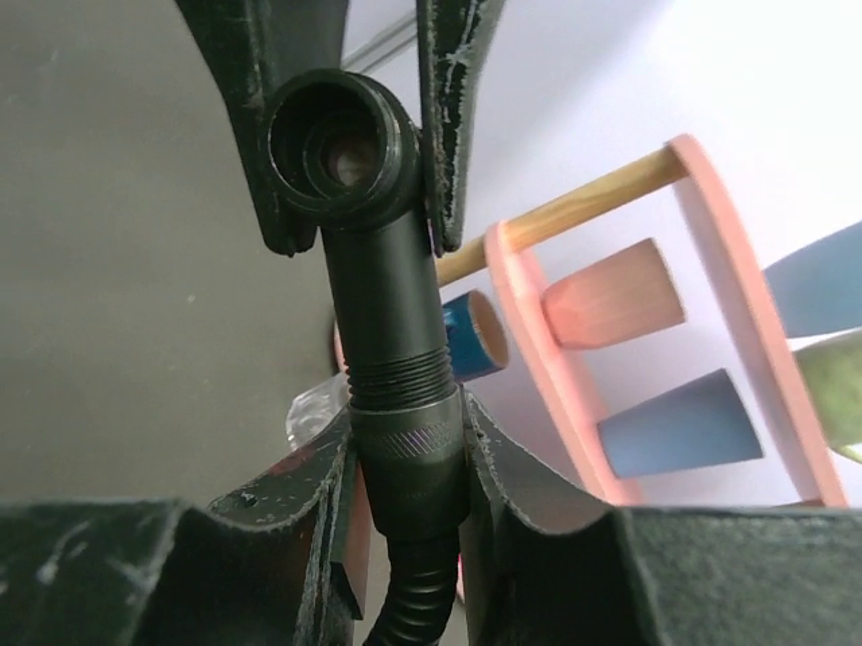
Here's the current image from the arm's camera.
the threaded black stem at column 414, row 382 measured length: 20 millimeters
